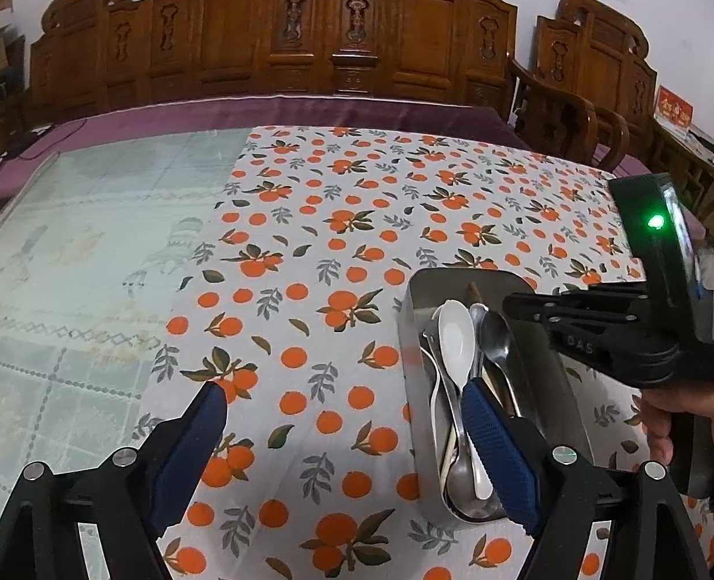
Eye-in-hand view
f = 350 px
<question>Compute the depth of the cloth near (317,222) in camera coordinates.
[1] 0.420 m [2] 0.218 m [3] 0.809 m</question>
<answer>[1]</answer>
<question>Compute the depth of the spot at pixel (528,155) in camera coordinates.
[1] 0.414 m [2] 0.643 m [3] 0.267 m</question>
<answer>[2]</answer>
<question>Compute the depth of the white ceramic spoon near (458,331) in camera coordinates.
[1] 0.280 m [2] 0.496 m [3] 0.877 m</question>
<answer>[1]</answer>
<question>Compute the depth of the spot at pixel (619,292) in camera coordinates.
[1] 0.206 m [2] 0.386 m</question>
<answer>[1]</answer>
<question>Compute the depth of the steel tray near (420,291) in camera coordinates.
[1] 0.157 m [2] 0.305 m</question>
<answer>[2]</answer>
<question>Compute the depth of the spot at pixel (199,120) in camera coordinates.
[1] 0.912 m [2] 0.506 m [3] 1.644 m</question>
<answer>[1]</answer>
